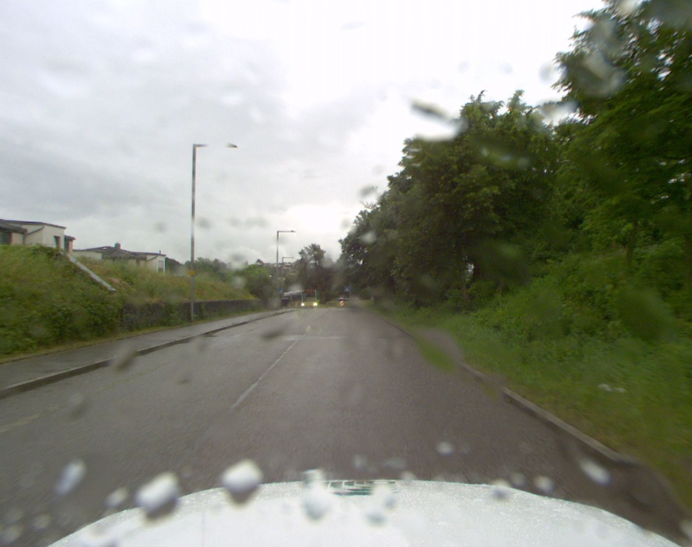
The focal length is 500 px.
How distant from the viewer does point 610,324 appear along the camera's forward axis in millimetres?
8276

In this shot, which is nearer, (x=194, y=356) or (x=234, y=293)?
(x=194, y=356)

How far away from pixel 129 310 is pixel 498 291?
42.9 feet

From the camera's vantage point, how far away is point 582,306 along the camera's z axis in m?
11.1

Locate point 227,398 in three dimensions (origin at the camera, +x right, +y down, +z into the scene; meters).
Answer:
(-1.66, 1.72, 7.00)

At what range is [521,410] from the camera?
599 cm

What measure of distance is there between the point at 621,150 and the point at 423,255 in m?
11.5

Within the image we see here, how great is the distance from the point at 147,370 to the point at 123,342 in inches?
198

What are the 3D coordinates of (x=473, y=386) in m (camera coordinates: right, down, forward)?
(1.92, 1.67, 7.50)

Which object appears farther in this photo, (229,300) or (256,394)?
(229,300)

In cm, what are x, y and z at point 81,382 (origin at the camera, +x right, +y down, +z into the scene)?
(-445, 181, 845)

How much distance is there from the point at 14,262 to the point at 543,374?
14.6 metres

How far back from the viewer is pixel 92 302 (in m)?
14.7

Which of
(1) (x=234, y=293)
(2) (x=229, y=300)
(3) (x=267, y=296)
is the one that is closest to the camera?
(2) (x=229, y=300)

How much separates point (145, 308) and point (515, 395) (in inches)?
607

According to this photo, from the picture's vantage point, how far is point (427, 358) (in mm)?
10687

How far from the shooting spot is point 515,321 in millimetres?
12190

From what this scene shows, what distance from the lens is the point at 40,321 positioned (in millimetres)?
12007

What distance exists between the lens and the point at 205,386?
7.83m

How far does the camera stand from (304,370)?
9358 mm

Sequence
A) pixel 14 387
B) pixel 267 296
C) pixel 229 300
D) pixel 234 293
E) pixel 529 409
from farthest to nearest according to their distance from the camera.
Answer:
pixel 267 296 → pixel 234 293 → pixel 229 300 → pixel 14 387 → pixel 529 409

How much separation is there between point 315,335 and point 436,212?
673 cm

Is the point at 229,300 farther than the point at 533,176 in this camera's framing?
Yes
